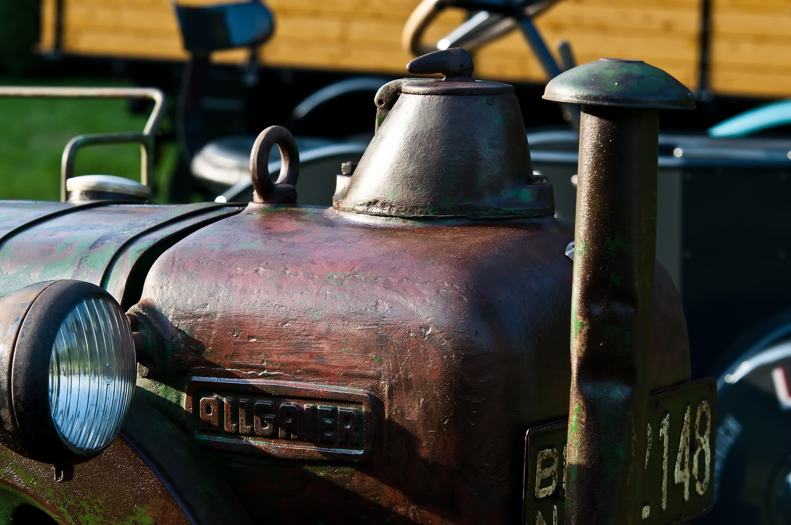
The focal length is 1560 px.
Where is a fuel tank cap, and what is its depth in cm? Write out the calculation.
Pixel: (105, 189)
Endpoints: (65, 186), (150, 191)
Span in the image = √((150 - 65)² + (191 - 186)²) = 85 px
Physical span ≈ 9.6 cm
Distance from the camera = focal length · physical span / span in the image = 1560 · 9.6 / 85 = 176.2 cm
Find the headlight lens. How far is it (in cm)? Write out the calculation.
Pixel: (92, 375)
Endpoints: (84, 452), (98, 297)
Span in the image = √((98 - 84)² + (452 - 297)²) = 156 px
Physical span ≈ 13.0 cm
Distance from the camera = focal length · physical span / span in the image = 1560 · 13.0 / 156 = 130.0 cm
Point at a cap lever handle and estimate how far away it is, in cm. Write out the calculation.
Pixel: (444, 64)
Endpoints: (406, 64), (472, 64)
Span in the image = 472 - 406 = 66 px
Physical span ≈ 6.3 cm
Distance from the camera = focal length · physical span / span in the image = 1560 · 6.3 / 66 = 148.9 cm
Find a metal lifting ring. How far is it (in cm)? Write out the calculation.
Pixel: (285, 167)
Endpoints: (275, 126), (275, 203)
Span in the image = 203 - 126 = 77 px
Physical span ≈ 7.9 cm
Distance from the camera = focal length · physical span / span in the image = 1560 · 7.9 / 77 = 160.1 cm
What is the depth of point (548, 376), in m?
1.361
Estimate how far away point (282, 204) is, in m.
1.588
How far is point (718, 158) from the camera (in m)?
2.375
